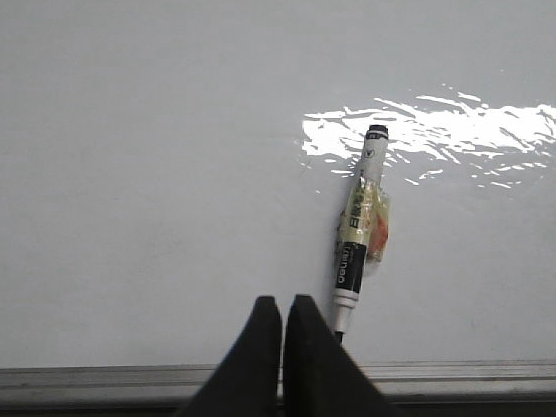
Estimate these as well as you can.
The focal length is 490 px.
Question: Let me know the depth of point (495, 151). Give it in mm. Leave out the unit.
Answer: 335

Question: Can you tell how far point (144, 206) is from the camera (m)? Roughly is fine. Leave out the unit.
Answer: 0.32

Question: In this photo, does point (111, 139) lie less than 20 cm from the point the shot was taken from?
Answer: no

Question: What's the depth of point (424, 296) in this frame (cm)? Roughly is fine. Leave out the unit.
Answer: 30

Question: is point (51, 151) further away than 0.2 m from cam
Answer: yes

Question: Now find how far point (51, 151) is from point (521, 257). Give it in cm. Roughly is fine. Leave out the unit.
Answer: 31

